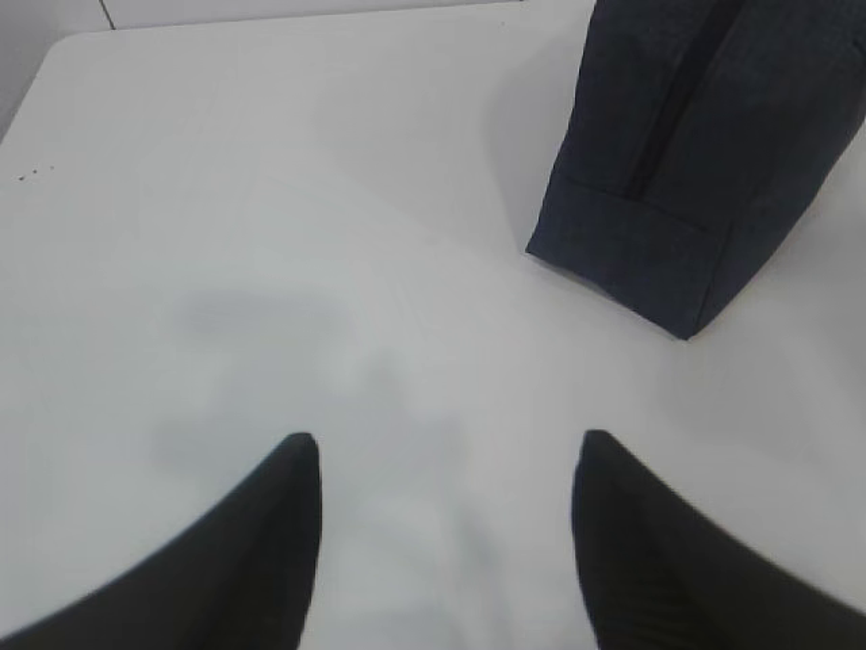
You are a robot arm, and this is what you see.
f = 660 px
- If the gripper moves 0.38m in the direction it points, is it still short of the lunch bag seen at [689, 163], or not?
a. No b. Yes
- a
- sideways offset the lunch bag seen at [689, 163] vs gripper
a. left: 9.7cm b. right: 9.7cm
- b
